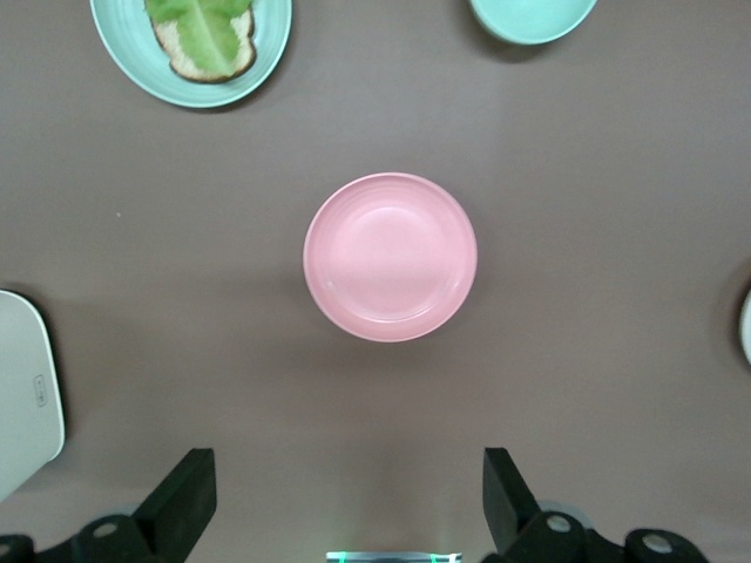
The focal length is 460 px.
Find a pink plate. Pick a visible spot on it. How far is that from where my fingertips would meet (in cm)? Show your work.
Where the fingertips would meet: pixel (350, 458), depth: about 16.4 cm
Pink plate: pixel (390, 258), depth: about 54.3 cm
Forward = object depth - fingertip depth = 54.3 - 16.4 = 37.9 cm
Right of the fingertips: about 2.3 cm
Down from the fingertips: about -9.6 cm
Distance = sqrt(forward^2 + right^2 + down^2) = sqrt(37.9^2 + 2.3^2 + (-9.6)^2) = 39.2 cm
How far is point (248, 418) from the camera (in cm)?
59.0
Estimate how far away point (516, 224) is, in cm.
54.1
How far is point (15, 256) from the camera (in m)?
0.528
